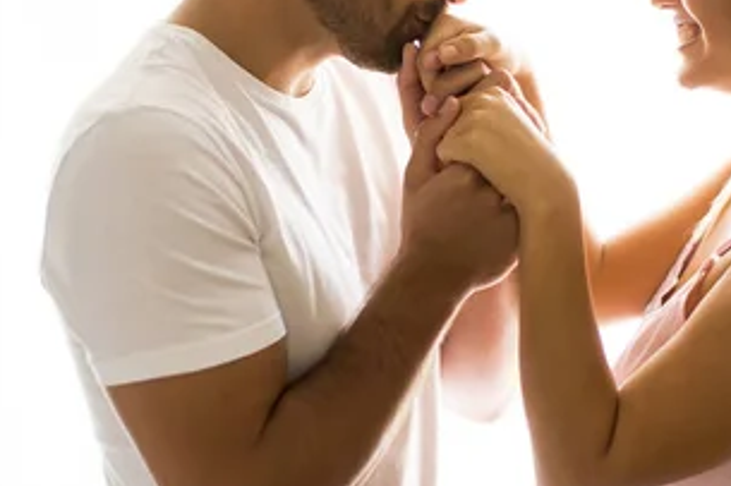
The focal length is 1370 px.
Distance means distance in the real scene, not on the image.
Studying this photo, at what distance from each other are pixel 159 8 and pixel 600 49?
53cm

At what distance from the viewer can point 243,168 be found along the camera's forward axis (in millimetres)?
1138

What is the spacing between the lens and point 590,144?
154 cm

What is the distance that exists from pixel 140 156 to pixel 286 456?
0.26m

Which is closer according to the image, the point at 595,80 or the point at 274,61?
the point at 274,61

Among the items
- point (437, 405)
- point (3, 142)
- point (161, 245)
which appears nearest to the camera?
point (161, 245)

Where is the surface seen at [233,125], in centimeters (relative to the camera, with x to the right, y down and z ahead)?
(-11, -10, 116)

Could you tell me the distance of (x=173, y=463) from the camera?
107 cm

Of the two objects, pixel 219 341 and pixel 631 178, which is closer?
pixel 219 341

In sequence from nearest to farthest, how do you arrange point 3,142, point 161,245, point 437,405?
1. point 161,245
2. point 437,405
3. point 3,142

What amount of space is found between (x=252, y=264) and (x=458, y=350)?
37cm

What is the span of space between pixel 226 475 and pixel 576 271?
0.34m

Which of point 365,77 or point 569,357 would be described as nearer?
point 569,357

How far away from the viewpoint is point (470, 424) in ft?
5.36

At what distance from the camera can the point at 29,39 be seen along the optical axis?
5.63ft

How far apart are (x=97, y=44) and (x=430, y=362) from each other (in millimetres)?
678

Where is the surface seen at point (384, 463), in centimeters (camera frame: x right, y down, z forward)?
(2, 20, 123)

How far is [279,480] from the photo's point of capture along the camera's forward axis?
3.52 ft

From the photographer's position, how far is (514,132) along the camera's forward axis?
1.21 meters

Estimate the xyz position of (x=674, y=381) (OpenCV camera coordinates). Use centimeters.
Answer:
(26, 12, 113)

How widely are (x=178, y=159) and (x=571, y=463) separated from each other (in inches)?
16.2

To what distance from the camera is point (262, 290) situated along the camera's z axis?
1.11 metres

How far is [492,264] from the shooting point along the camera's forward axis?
46.7 inches
